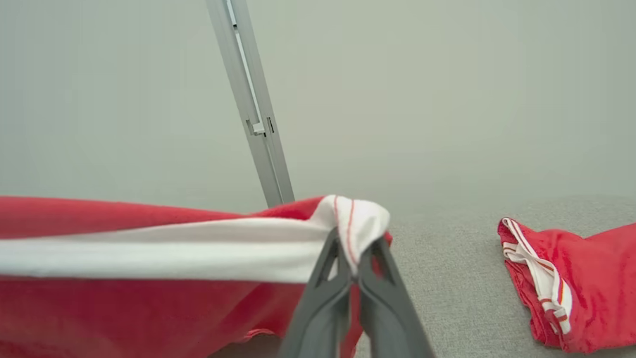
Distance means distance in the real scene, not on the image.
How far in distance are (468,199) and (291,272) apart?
0.784 meters

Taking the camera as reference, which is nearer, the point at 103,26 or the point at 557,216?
the point at 557,216

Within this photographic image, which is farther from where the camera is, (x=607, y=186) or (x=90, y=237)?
(x=607, y=186)

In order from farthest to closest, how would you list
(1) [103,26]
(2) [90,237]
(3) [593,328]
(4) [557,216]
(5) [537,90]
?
1. (1) [103,26]
2. (5) [537,90]
3. (4) [557,216]
4. (3) [593,328]
5. (2) [90,237]

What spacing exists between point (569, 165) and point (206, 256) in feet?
2.874

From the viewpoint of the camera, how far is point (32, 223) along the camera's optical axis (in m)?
0.124

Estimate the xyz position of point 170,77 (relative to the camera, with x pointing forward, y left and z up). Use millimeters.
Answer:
(803, 322, 221)

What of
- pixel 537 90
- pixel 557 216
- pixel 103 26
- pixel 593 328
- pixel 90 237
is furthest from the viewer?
pixel 103 26

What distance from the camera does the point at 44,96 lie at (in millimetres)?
863

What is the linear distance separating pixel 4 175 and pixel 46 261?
1128mm

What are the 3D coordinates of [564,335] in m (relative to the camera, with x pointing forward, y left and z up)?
(0.235, -0.183, -0.115)

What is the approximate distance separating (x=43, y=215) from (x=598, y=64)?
893mm

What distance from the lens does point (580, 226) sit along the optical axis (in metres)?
0.413

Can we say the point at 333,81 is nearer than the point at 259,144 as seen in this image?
Yes

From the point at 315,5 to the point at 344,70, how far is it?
0.435 feet

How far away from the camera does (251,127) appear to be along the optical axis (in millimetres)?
821

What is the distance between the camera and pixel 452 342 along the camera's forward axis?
11.27 inches

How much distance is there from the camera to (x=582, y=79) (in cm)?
68.5

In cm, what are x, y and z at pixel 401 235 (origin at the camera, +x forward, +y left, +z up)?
(47.0, -11.6, -7.7)

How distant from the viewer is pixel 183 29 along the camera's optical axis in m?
0.763

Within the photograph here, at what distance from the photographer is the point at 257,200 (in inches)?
34.86

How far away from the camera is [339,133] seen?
0.794m

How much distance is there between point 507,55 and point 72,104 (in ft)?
3.207
